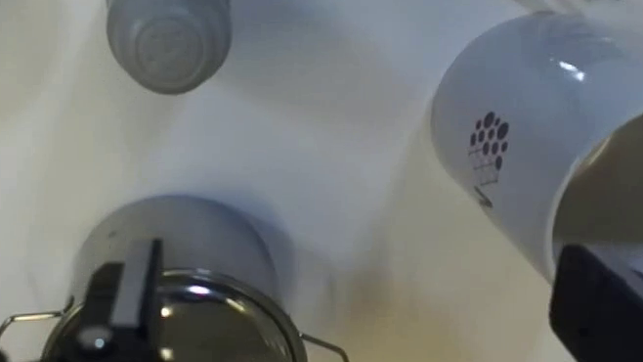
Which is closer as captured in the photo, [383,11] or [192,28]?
[192,28]

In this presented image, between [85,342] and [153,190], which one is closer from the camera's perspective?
[85,342]

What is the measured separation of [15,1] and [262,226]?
136 millimetres

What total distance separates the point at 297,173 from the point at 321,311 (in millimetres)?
72

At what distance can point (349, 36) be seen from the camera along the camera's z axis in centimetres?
28.5

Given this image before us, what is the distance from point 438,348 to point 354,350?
4.1cm

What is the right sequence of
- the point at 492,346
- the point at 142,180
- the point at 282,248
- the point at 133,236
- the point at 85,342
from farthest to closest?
the point at 492,346 > the point at 282,248 > the point at 142,180 > the point at 133,236 > the point at 85,342

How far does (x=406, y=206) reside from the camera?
0.321 metres

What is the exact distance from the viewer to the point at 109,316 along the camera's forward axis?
0.395 ft

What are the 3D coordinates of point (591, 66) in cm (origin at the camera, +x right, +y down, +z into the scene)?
(8.1, -3.5, 23.2)

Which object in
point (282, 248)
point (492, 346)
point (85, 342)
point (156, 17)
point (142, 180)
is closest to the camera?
point (85, 342)

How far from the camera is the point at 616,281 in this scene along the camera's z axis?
0.488 ft

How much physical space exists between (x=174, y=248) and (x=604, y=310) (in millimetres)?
151

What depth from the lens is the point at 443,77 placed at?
297mm

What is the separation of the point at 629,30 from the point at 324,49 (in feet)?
0.396

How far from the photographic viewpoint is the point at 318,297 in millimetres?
332

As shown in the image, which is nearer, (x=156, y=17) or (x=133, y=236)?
(x=156, y=17)

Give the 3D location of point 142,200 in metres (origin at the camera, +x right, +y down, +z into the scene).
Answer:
(-0.076, 0.008, 0.297)

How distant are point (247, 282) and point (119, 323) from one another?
0.435ft

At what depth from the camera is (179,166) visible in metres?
0.294

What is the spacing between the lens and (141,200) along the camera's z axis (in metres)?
0.297

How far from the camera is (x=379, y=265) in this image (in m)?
0.331

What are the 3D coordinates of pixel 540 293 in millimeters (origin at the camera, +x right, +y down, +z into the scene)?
(101, 52, 351)
